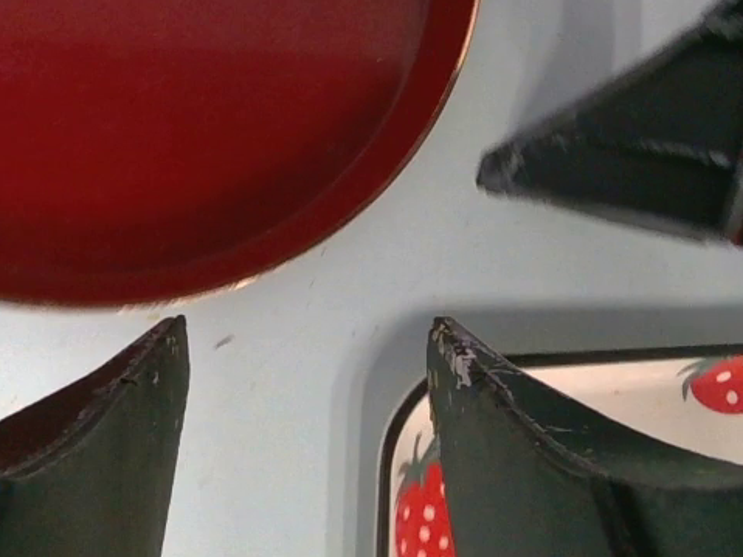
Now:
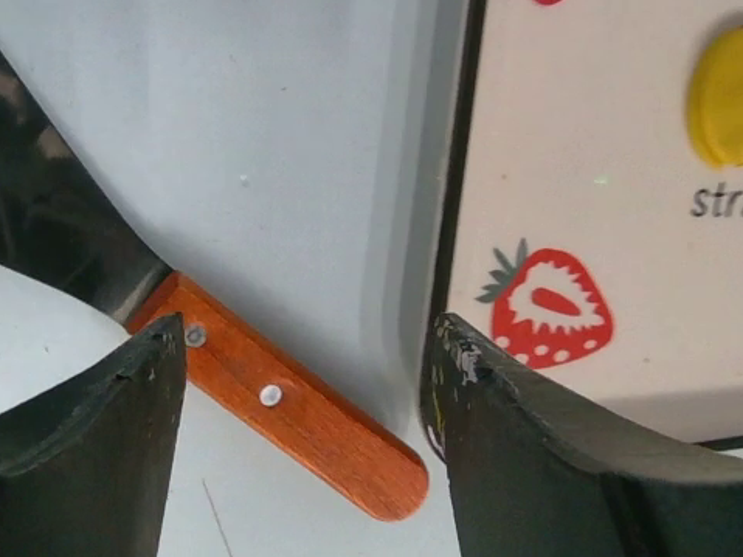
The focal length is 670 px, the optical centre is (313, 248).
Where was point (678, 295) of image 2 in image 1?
out of view
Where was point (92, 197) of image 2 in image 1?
out of view
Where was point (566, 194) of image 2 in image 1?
out of view
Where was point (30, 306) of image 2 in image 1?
out of view
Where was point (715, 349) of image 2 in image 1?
out of view
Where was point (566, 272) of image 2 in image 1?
out of view
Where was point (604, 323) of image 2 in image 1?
out of view
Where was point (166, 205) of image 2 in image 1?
out of view
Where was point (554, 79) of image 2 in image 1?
out of view
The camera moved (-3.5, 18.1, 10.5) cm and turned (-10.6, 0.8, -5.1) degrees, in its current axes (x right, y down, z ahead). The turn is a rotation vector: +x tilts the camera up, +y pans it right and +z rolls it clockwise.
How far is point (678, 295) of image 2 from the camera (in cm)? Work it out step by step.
Same point in image 1: out of view, so can't triangulate
Estimated depth ~ 26.7 cm
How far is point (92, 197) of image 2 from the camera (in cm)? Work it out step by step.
Same point in image 1: out of view, so can't triangulate
Estimated depth ~ 18.1 cm
